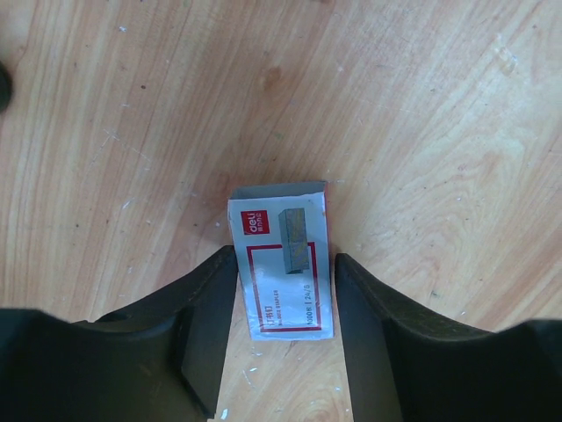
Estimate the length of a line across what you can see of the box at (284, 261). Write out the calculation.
True span ≈ 3.6 cm
Edges: (238, 264), (328, 259)
Apparent span = √((328 - 238)² + (264 - 259)²) = 90 px
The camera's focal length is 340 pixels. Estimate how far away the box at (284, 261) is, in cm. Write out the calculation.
Depth = focal length × true span / apparent span = 340 × 3.6 / 90 = 13.6 cm
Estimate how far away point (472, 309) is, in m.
0.16
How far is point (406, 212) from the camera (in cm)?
14.3
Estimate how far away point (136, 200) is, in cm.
14.8
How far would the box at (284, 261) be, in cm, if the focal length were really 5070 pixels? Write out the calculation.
Depth = focal length × true span / apparent span = 5070 × 3.6 / 90 = 202.8 cm
